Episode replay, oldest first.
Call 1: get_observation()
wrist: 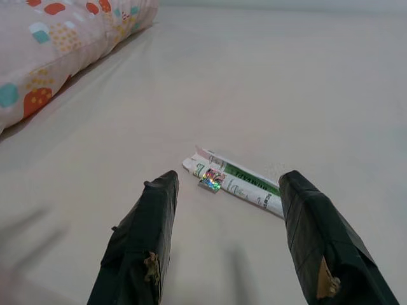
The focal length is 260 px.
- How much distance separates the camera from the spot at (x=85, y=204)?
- 269 mm
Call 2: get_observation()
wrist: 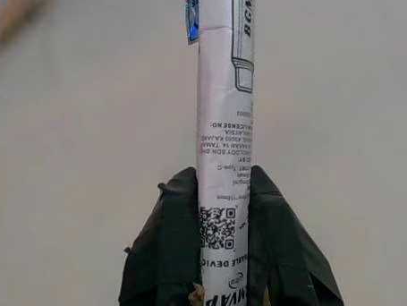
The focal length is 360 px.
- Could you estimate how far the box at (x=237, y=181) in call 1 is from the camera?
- 267 mm
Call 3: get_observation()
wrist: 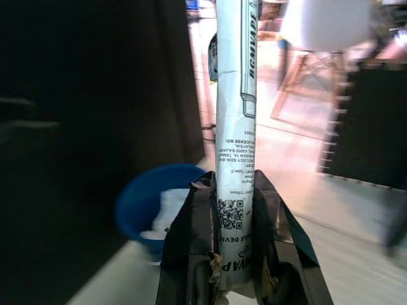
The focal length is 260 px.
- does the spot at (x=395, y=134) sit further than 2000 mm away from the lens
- nope
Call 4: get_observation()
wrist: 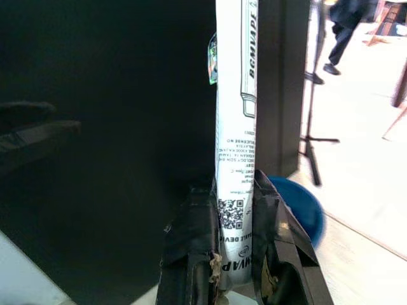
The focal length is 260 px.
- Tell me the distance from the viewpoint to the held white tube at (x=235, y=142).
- 75 mm
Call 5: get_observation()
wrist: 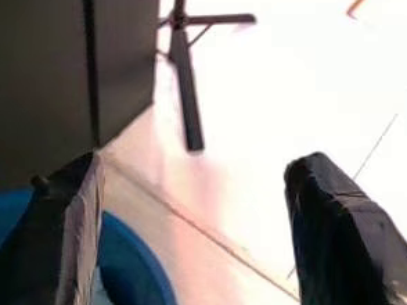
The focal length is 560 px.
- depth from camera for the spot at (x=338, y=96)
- 1019 mm
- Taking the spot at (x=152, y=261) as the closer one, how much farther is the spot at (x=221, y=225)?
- 358 mm
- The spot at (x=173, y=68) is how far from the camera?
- 1002 mm
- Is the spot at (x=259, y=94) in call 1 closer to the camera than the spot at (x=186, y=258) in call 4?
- nope
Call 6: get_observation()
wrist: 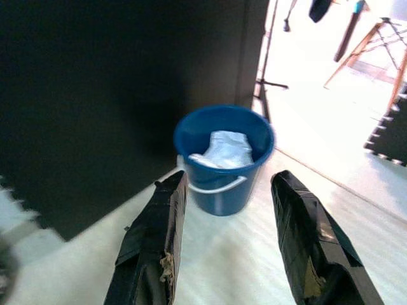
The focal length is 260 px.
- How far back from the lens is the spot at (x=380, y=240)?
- 804 mm
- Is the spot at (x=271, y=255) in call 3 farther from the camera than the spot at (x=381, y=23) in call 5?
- nope
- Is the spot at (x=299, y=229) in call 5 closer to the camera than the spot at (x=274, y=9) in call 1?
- yep
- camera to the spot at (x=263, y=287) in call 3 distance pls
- 69 mm
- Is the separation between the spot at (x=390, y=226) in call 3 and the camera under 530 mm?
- nope
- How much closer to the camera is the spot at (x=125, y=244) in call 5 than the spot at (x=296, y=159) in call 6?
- 538 mm
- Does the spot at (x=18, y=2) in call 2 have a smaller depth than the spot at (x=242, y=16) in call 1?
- yep
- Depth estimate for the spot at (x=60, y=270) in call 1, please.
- 221 mm
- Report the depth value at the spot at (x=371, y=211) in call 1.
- 227 mm
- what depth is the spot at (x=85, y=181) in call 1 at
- 295 mm
